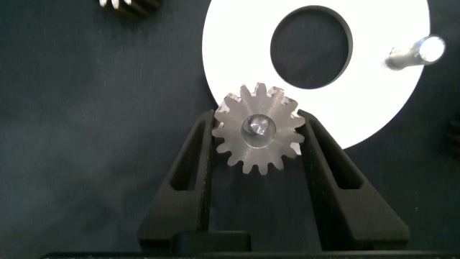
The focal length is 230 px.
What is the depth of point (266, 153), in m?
0.107
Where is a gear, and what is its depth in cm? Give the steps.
Pixel: (257, 137)
Edges: (255, 164), (262, 83)
Size in pixels = √((262 - 255)² + (164 - 83)²) = 81 px
Actual size ≈ 3.7 cm
Distance from the camera = focal length · actual size / size in pixels = 230 · 3.7 / 81 = 10.5 cm
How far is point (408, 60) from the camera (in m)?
0.118
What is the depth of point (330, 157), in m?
0.092
